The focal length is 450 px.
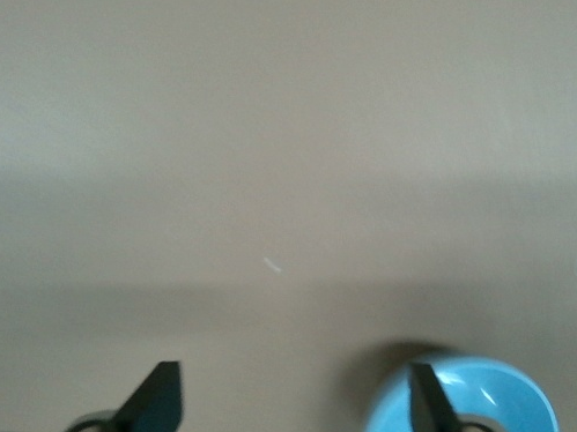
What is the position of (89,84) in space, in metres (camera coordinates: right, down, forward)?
(-0.129, -0.086, 0.304)

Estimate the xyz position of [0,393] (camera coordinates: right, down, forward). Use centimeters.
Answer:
(-20.1, 12.5, 32.6)

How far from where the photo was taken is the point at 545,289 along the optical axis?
0.323 metres

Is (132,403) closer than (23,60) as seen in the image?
Yes

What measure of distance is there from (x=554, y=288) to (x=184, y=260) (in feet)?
0.902

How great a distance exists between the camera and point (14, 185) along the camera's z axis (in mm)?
310

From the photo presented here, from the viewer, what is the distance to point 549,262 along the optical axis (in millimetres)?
321

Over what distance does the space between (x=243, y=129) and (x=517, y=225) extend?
0.210 meters

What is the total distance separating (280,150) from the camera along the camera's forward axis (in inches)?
12.21

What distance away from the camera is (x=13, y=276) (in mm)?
317

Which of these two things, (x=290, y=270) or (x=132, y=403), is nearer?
(x=132, y=403)

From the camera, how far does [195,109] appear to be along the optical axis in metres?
0.306

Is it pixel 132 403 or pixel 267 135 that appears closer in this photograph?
pixel 132 403

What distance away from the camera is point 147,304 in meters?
0.321

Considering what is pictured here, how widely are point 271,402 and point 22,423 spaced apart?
6.94 inches

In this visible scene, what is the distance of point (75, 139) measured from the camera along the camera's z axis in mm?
307

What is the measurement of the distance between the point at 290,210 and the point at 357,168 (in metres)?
0.056

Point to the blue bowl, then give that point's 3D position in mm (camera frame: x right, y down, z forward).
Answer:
[493,388], at (147, 124, 307)
